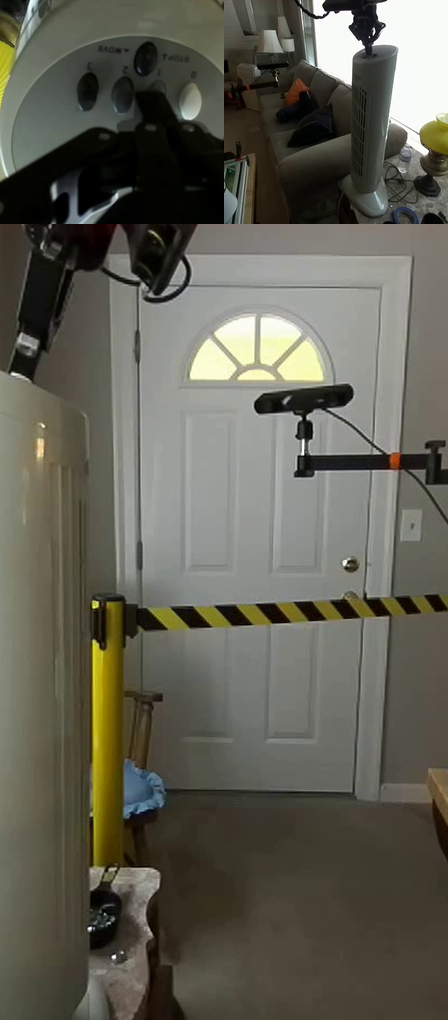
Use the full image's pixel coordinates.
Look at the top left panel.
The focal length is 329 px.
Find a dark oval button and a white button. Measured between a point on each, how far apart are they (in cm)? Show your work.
Dark oval button: at (145, 59), depth ≈ 15.6 cm
White button: at (190, 101), depth ≈ 16.4 cm
Gap across the image ≈ 3.2 cm
Depth gap = 16.4 - 15.6 = 0.8 cm
Distance = √(gap across the image² + depth gap²) = √(3.2² + 0.8²) = 3.3 cm
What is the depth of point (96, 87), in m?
0.16
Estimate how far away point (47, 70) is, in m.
0.16
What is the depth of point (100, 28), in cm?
15.0
